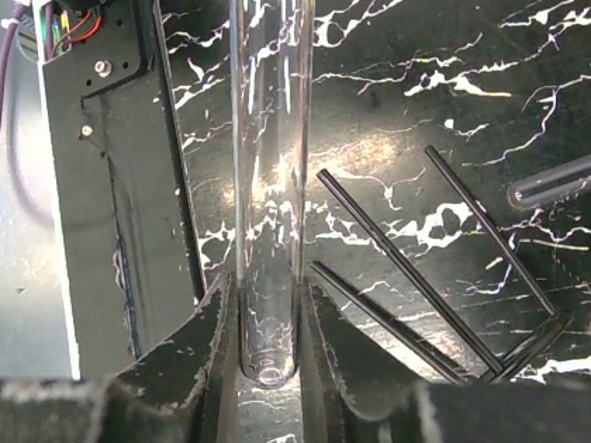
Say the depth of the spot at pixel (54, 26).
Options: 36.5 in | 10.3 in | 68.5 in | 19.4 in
19.4 in
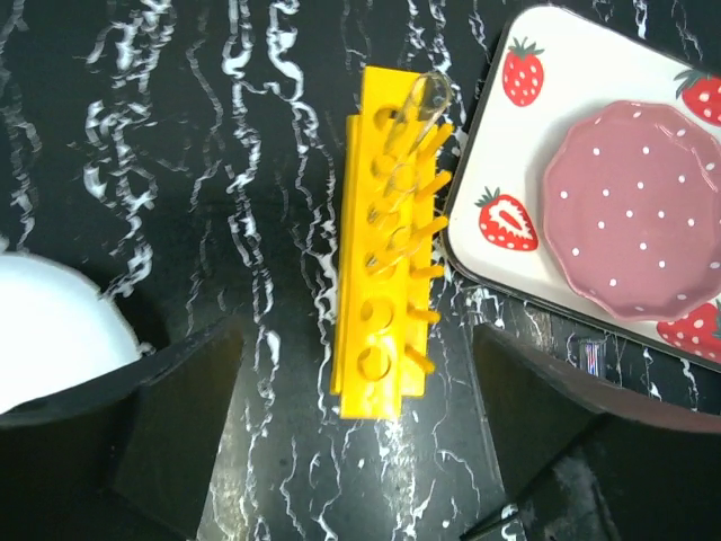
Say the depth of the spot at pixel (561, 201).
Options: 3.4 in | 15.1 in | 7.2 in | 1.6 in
15.1 in
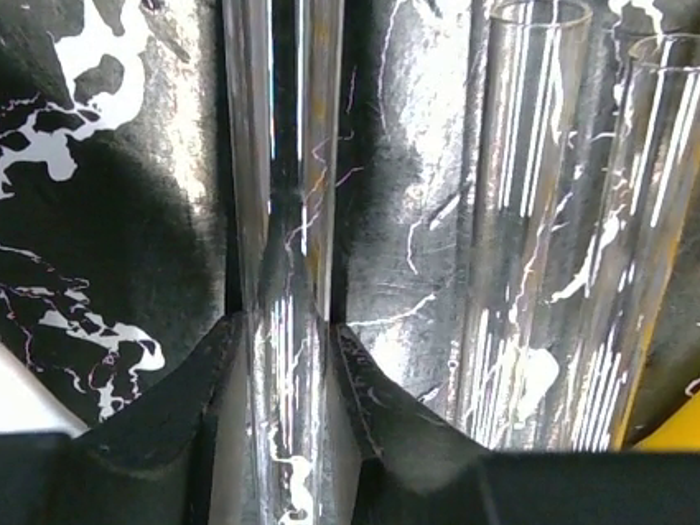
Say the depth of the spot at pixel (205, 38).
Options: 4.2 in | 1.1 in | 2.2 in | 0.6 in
4.2 in
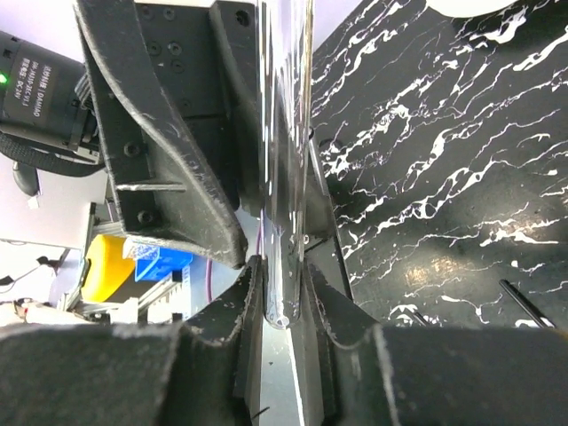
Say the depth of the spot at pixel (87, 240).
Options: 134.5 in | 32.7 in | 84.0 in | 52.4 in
84.0 in
